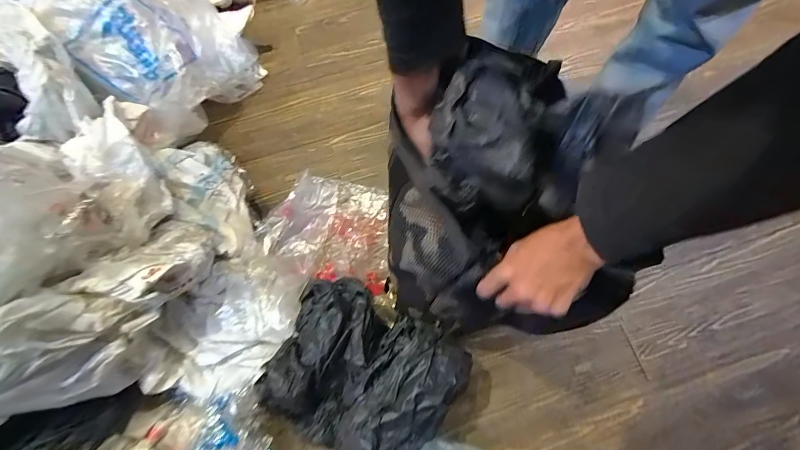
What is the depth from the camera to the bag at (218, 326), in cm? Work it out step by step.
Opposite edges: (280, 259), (182, 390)
Real span parallel to the image plane ≈ 29.9 cm
Span in pixels = √((280 - 182)² + (390 - 259)²) = 164 px
Focal length ≈ 370 px
Distance = focal length × real span / span in pixels = 370 × 29.9 / 164 = 67.5 cm
